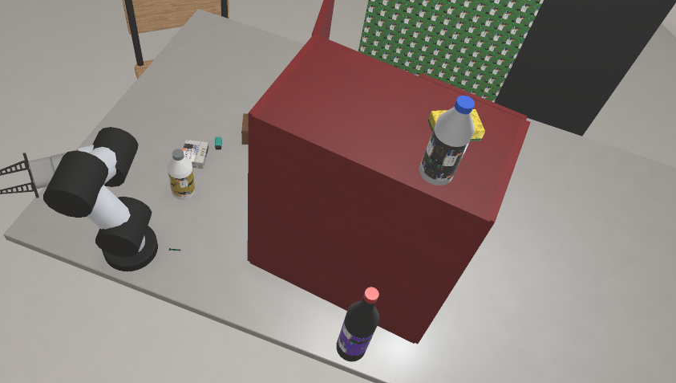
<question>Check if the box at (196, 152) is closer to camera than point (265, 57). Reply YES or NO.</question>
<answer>YES</answer>
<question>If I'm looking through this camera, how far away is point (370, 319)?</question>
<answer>1.27 m</answer>
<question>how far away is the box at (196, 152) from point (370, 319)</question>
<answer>0.78 m</answer>
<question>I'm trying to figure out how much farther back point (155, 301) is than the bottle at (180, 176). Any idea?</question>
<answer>0.77 m</answer>
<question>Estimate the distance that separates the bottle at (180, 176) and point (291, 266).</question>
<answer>0.40 m</answer>
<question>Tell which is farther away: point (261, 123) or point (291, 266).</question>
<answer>point (291, 266)</answer>
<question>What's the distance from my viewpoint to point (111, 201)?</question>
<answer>1.36 m</answer>
